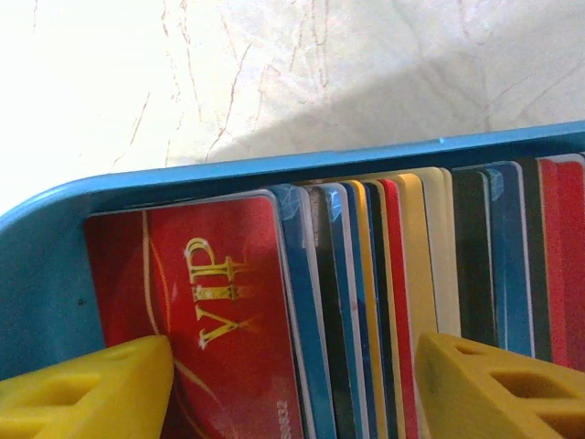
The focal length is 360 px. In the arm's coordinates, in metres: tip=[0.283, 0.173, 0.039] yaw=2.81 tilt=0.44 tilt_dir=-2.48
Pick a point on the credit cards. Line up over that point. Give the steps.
Credit cards: pixel (365, 274)
Where the gripper would land: (294, 356)
Offset right in the picture ~ 0.016 m
Offset up in the picture ~ 0.022 m
Picture right, in the arm's axes = (cos(yaw), sin(yaw)) = (cos(2.81), sin(2.81)) = (-0.946, 0.326)
Picture up, in the arm's axes = (-sin(yaw), cos(yaw)) = (-0.326, -0.946)
Move = offset right * picture right + offset up * picture up = 0.016 * (-0.946, 0.326) + 0.022 * (-0.326, -0.946) = (-0.022, -0.016) m
Target = tip + move = (0.283, 0.173) + (-0.022, -0.016) = (0.261, 0.157) m
Length of the move = sqrt((-0.022)**2 + (-0.016)**2) = 0.027 m
Already lined up (within 0.02 m)? 0.027 >= 0.02, so no
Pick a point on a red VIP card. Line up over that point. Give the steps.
Red VIP card: pixel (210, 302)
Where the gripper would land: (294, 356)
Offset right in the picture ~ -0.020 m
Offset up in the picture ~ 0.016 m
Picture right, in the arm's axes = (cos(yaw), sin(yaw)) = (cos(2.81), sin(2.81)) = (-0.946, 0.326)
Picture up, in the arm's axes = (-sin(yaw), cos(yaw)) = (-0.326, -0.946)
Move = offset right * picture right + offset up * picture up = -0.020 * (-0.946, 0.326) + 0.016 * (-0.326, -0.946) = (0.014, -0.022) m
Target = tip + move = (0.283, 0.173) + (0.014, -0.022) = (0.297, 0.151) m
Length of the move = sqrt(0.014**2 + (-0.022)**2) = 0.026 m
Already lined up (within 0.02 m)? 0.026 >= 0.02, so no
